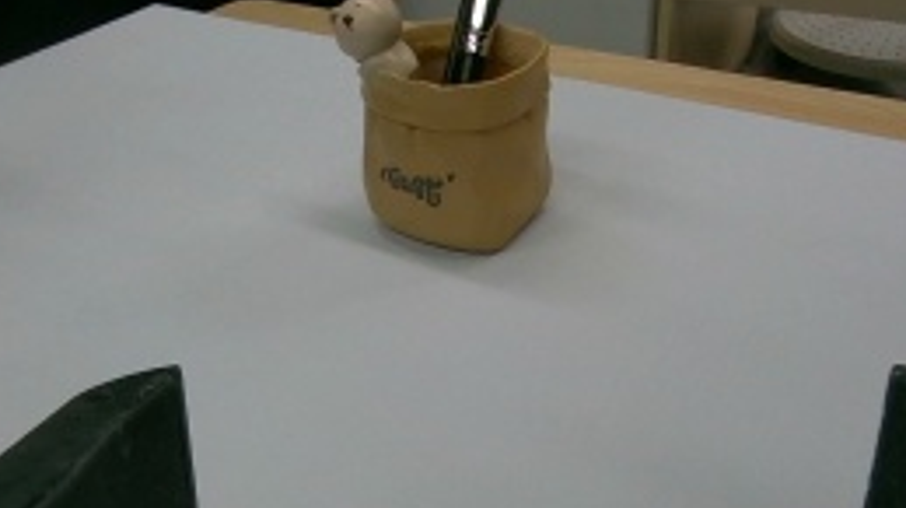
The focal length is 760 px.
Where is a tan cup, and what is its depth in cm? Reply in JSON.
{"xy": [459, 173], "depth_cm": 30.5}
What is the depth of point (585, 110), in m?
0.431
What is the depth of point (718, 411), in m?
0.253
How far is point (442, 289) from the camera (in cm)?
31.7
